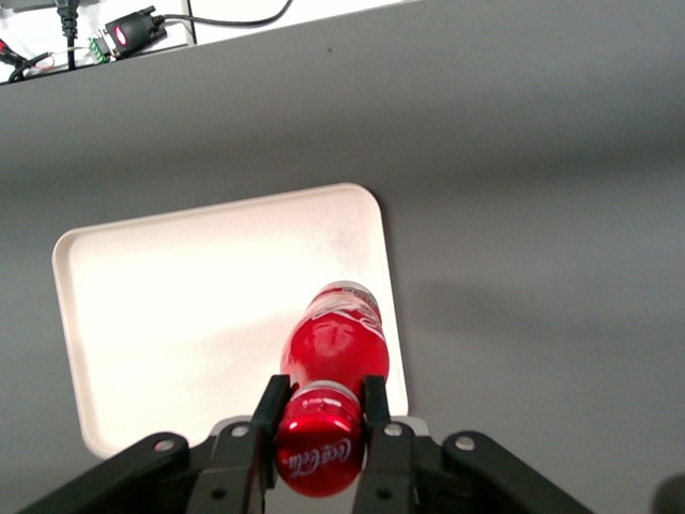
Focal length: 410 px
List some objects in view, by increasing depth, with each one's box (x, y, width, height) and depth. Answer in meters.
- white plastic tray: [52, 184, 356, 273]; 0.452 m
- black cable connector: [89, 0, 204, 63]; 0.481 m

